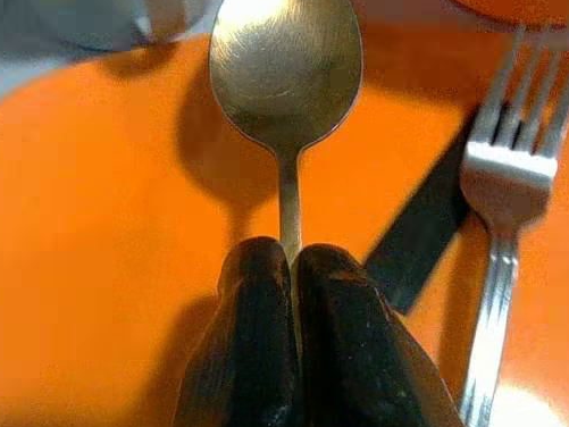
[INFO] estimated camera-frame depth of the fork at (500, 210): 5.0 inches
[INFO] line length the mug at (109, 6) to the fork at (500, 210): 5.4 inches
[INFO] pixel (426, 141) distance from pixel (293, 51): 1.9 inches
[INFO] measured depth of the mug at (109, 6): 6.0 inches
